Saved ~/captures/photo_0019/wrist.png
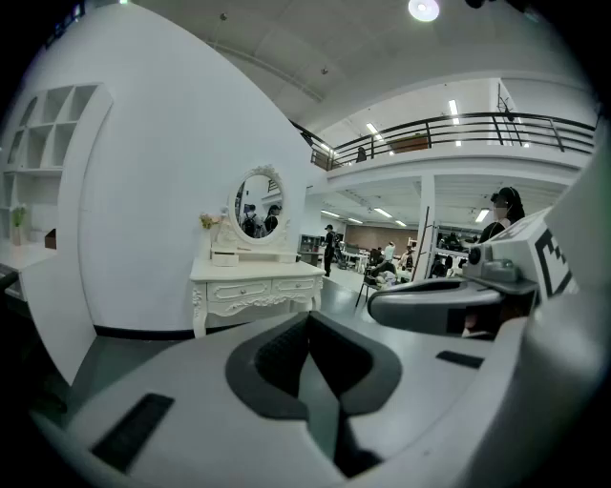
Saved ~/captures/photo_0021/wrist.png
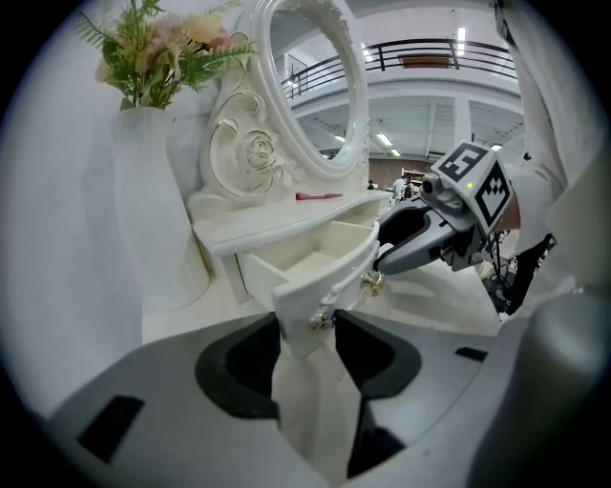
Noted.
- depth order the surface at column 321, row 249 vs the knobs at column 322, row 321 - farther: the surface at column 321, row 249
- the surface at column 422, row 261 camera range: 13cm
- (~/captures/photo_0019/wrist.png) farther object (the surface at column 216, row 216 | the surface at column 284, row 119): the surface at column 284, row 119
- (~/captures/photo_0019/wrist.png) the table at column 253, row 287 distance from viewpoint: 84cm
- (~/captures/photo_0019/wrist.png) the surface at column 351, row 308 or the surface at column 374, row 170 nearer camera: the surface at column 351, row 308
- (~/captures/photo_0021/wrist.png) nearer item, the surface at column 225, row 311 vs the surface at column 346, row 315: the surface at column 346, row 315
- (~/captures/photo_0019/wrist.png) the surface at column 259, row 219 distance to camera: 125cm
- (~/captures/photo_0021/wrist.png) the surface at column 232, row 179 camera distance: 20cm
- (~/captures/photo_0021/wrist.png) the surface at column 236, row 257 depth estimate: 14cm
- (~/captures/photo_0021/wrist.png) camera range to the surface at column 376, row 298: 17cm
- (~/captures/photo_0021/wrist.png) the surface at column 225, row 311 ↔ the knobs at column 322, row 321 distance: 13cm
